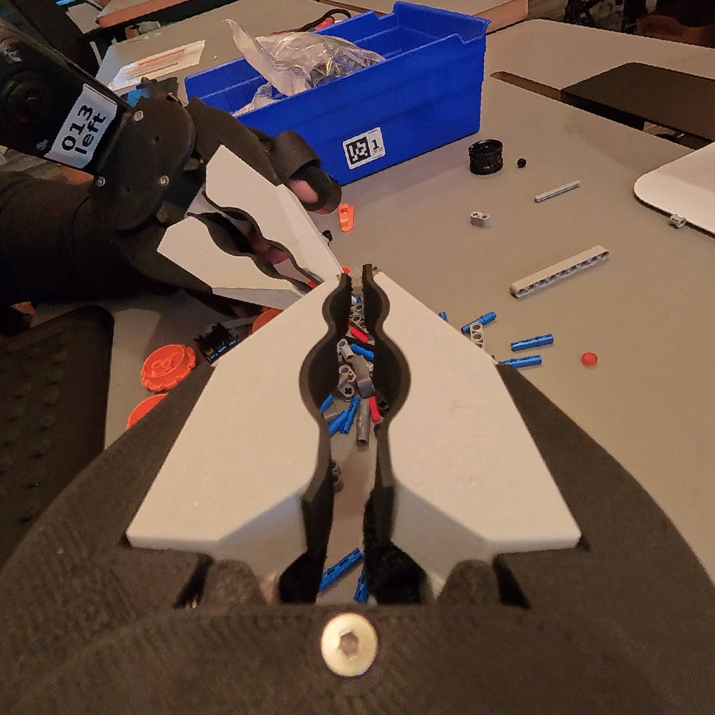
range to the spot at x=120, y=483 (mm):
72
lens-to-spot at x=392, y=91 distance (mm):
415
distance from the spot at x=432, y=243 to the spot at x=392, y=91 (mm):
163
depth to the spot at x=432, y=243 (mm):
372
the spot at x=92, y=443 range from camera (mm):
300
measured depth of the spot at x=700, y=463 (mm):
216
